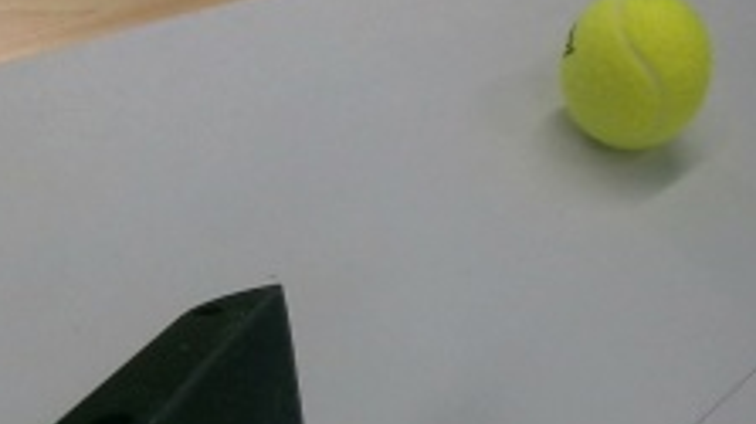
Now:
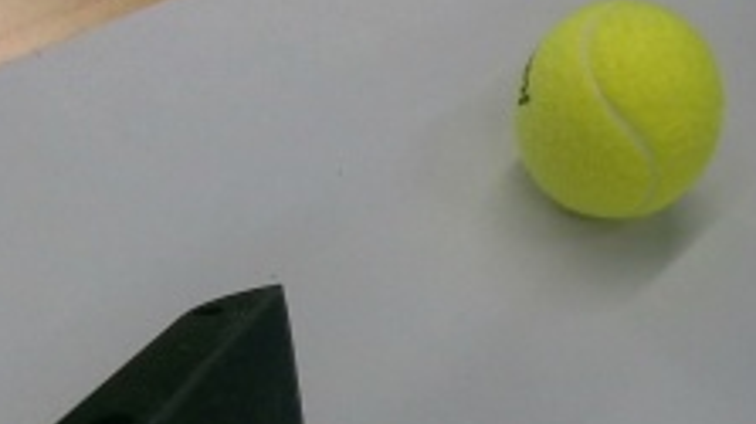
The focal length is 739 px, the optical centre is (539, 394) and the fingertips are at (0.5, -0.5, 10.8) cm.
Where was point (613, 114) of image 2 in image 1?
[635, 56]
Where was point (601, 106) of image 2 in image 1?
[627, 51]
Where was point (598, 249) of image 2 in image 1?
[618, 172]
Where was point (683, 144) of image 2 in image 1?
[684, 83]
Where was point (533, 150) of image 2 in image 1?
[573, 87]
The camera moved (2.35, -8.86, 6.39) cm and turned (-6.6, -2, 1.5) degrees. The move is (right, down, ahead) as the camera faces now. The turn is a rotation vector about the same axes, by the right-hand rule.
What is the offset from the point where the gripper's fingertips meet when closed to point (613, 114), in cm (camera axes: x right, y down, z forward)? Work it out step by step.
Match in image 1: (635, 56)
Lens distortion: small
Corrected for the turn = (635, 56) rotated by (6.6, 2, -1.5) degrees = (658, -58)
Disparity in y = -58 - 114 = -172 px
Pixels from centre = -58 - 394 = -452 px
Depth = (focal length * move down - pixels from centre * move ahead) / disparity = (739 * (-8.86) - (-452) * 6.39) / (-172) = (-6547.54 - (-2888.28)) / (-172) = -3659.26 / (-172) = 21.3 cm
Right of the camera = (x - centre x) * depth / focal length = (613 - 539) * 21.3 / 739 = 2.1 cm
Down from the camera = (y - centre y) * depth / focal length = (114 - 394) * 21.3 / 739 = -8.1 cm
Offset = (right, down, depth) - fingertips = (2.1, -8.1, 21.3) - (0.5, -0.5, 10.8) = (1.6, -7.6, 10.5) cm
Would the fingertips close on that exact spot? no
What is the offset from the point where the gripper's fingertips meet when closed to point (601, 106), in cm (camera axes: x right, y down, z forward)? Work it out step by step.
Match in image 1: (627, 51)
Lens distortion: small
Corrected for the turn = (627, 51) rotated by (6.6, 2, -1.5) degrees = (649, -64)
Disparity in y = -64 - 106 = -170 px
Pixels from centre = -64 - 394 = -458 px
Depth = (focal length * move down - pixels from centre * move ahead) / disparity = (739 * (-8.86) - (-458) * 6.39) / (-170) = (-6547.54 - (-2926.62)) / (-170) = -3620.92 / (-170) = 21.3 cm
Right of the camera = (x - centre x) * depth / focal length = (601 - 539) * 21.3 / 739 = 1.8 cm
Down from the camera = (y - centre y) * depth / focal length = (106 - 394) * 21.3 / 739 = -8.3 cm
Offset = (right, down, depth) - fingertips = (1.8, -8.3, 21.3) - (0.5, -0.5, 10.8) = (1.3, -7.8, 10.5) cm
Would the fingertips close on that exact spot? no
